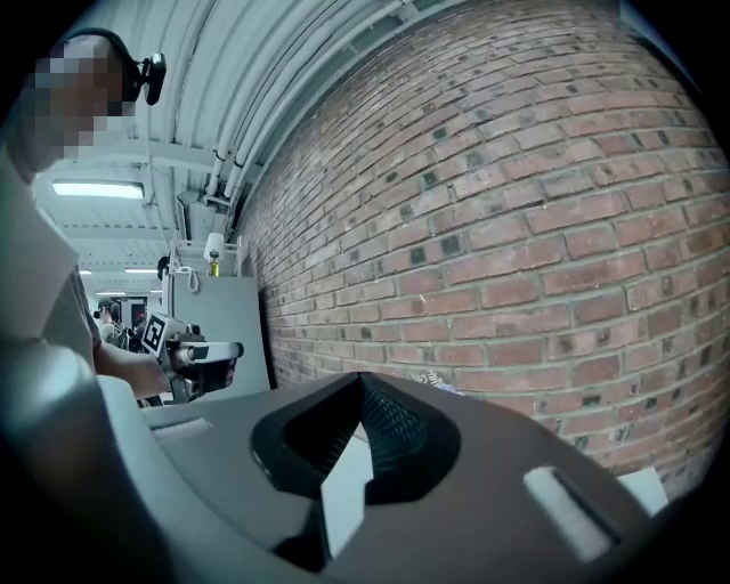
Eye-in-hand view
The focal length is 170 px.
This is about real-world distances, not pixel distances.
Measure the straight-line distance from the spot at x=280, y=335 to the spot at x=262, y=211. The spot at x=280, y=335 and the spot at x=262, y=211 sit about 95.6 cm from each other.
Give the 3D distance separating the spot at x=430, y=395 and the spot at x=252, y=257. The distance from the spot at x=430, y=395 to the spot at x=252, y=257 is 160.2 cm.
Please determine how far apart the spot at x=479, y=149 and the spot at x=337, y=134 are. A string stretched from the spot at x=479, y=149 to the spot at x=337, y=134 would measure 60.3 cm.
What's the depth of the spot at x=280, y=335 in this frame? Seen from the camera, the spot at x=280, y=335 lies at a depth of 92.0 cm.
